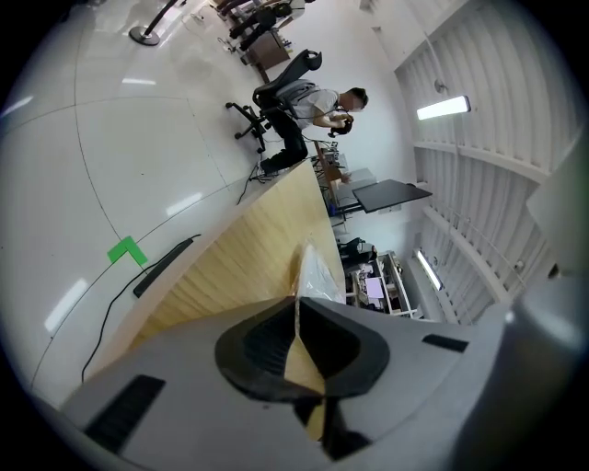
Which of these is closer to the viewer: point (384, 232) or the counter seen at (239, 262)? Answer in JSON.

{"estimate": "counter seen at (239, 262)"}

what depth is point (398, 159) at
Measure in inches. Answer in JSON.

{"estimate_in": 100.2}

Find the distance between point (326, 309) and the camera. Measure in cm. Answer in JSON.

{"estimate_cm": 8.2}

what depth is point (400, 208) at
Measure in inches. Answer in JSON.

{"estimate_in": 116.8}

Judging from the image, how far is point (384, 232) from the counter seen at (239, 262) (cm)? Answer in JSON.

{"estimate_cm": 413.6}

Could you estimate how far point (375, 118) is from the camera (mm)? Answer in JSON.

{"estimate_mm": 2205}

